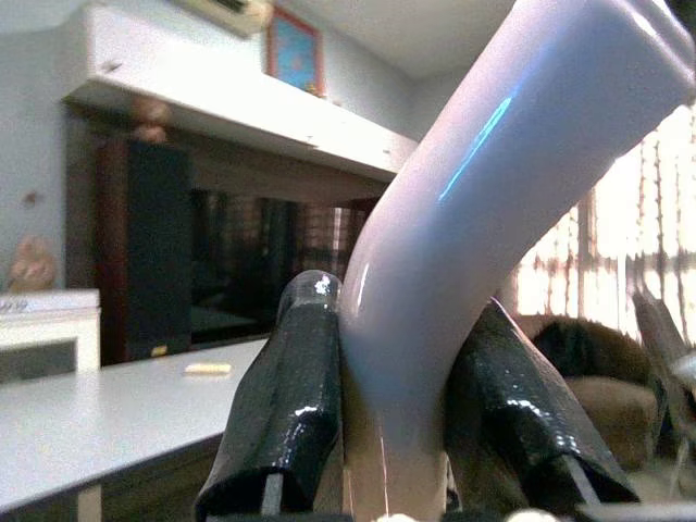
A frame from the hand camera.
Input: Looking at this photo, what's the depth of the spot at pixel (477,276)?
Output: 6.3 centimeters from the camera.
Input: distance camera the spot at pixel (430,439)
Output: I'd say 7.2 centimeters.
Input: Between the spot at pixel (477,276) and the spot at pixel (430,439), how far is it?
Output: approx 2.9 centimeters
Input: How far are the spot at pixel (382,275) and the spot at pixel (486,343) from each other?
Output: About 1.9 centimeters apart.
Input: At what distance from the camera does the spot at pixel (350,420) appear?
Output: Roughly 7.2 centimeters.
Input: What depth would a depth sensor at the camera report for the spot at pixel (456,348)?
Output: It's 6.7 centimeters away.
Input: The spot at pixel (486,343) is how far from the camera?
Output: The depth is 6.5 centimeters.
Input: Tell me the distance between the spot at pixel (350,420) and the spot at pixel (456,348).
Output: I'd say 2.1 centimeters.
